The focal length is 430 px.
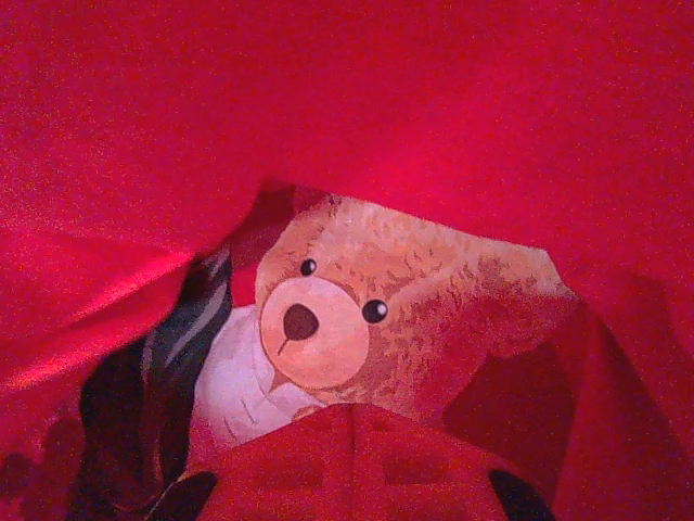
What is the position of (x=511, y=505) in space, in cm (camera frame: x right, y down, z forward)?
(2.2, 3.2, 5.6)

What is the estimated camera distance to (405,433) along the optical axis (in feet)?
0.249

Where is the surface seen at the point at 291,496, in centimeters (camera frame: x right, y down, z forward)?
(-0.8, 3.2, 5.9)

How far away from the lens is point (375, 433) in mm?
76

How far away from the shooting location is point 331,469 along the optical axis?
65mm

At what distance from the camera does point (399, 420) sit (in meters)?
0.081

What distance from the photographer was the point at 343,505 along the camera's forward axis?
57 millimetres

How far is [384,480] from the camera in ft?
0.207

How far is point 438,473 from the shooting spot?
0.069m

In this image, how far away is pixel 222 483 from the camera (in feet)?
0.201

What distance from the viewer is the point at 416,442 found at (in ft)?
0.240

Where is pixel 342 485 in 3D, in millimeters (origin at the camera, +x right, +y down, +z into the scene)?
(-1, 31, 61)
